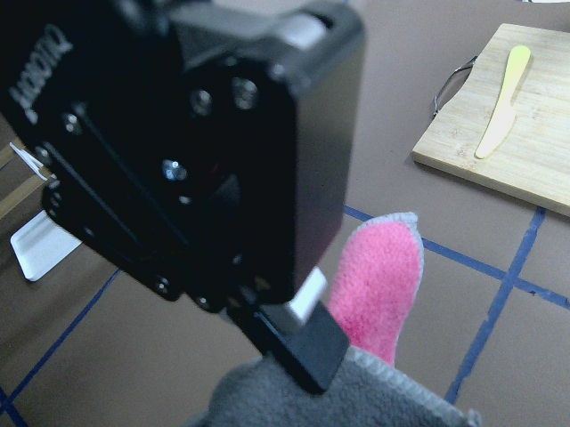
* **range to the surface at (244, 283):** 0.133 m
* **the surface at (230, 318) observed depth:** 0.153 m
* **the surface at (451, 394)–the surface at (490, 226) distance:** 0.170 m
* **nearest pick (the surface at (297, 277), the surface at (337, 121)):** the surface at (337, 121)
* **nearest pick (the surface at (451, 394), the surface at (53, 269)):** the surface at (451, 394)
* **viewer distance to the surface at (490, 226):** 0.416 m
